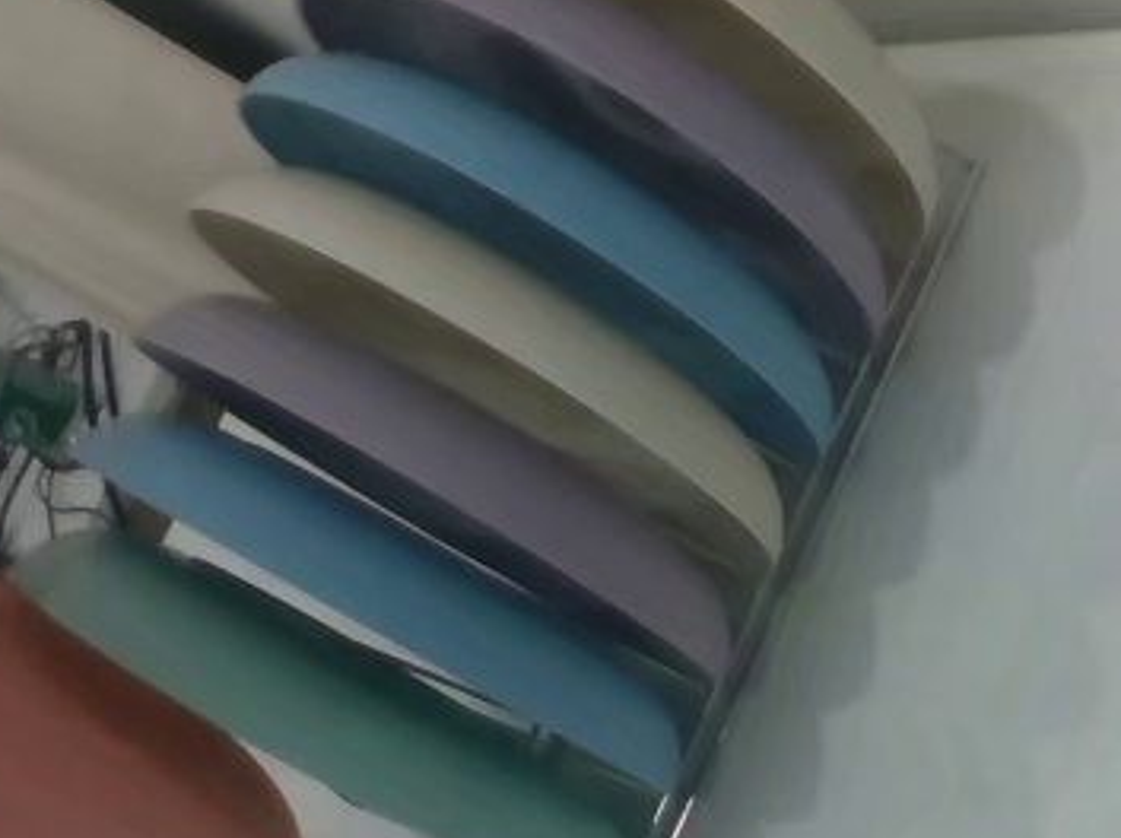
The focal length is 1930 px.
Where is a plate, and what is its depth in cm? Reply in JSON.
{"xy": [392, 128], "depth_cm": 44.7}
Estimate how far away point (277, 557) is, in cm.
43.6
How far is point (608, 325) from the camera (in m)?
0.483
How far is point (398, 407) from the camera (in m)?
0.454
